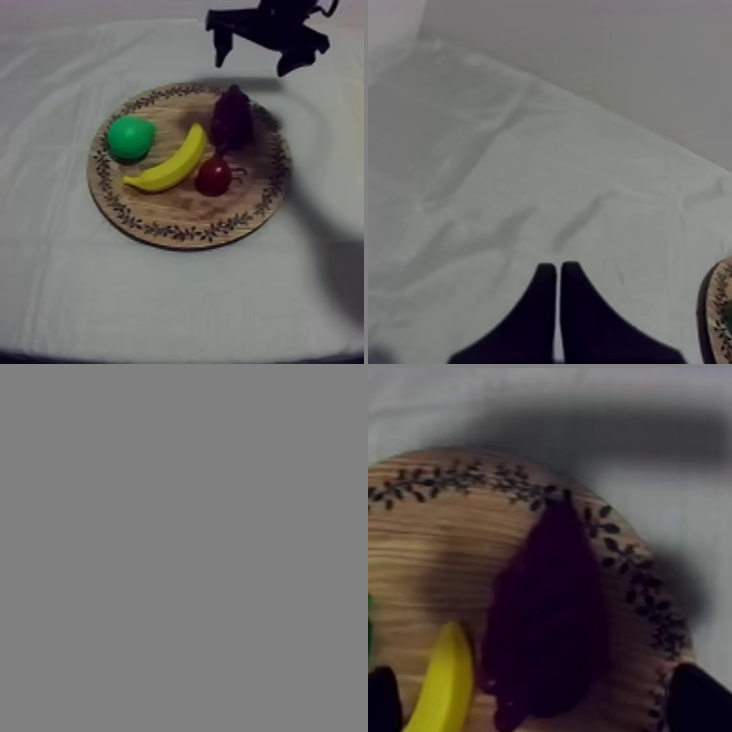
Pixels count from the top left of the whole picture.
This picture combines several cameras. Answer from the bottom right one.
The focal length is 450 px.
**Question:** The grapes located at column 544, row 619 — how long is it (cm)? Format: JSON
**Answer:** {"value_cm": 9.8}

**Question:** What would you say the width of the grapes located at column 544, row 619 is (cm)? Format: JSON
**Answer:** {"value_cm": 6.0}

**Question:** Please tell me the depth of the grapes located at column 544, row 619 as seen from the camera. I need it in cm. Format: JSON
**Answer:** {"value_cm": 21.4}

